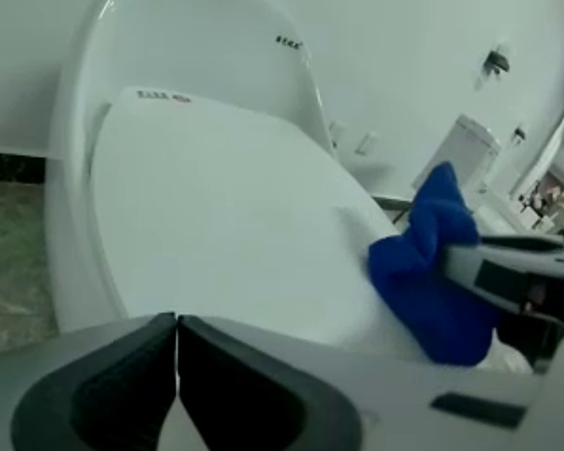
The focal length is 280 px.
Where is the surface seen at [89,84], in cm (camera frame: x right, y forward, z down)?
(-18.2, 21.3, -13.9)

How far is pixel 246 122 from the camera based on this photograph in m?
0.36

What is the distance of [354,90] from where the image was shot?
3.244 feet

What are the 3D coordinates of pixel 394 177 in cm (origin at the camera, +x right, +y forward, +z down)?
(64.1, 166.4, -25.4)

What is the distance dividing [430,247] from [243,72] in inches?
13.66

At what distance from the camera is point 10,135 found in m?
0.45

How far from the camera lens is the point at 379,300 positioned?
27.7 centimetres

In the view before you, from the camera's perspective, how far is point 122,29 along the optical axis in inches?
9.27

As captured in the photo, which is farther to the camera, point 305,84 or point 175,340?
point 305,84

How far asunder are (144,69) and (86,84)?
3.87 inches

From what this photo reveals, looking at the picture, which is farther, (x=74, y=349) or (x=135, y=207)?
(x=135, y=207)

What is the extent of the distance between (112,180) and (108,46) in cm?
17.8

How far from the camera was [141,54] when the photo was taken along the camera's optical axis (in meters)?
0.27

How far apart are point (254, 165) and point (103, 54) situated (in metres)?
0.21

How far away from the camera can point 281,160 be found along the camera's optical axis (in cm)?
34.6

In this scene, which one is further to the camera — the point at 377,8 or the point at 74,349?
the point at 377,8

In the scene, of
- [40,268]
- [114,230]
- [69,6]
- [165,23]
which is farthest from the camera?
[40,268]

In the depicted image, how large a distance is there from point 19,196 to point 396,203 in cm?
200.0

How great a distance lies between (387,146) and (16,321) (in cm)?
152.1

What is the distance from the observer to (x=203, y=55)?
0.34 m

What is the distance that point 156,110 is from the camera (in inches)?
10.06

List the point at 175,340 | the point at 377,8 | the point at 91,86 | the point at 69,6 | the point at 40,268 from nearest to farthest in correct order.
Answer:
the point at 175,340 < the point at 91,86 < the point at 69,6 < the point at 40,268 < the point at 377,8

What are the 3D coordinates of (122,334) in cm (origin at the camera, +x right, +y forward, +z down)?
(-4.9, 8.2, 3.8)
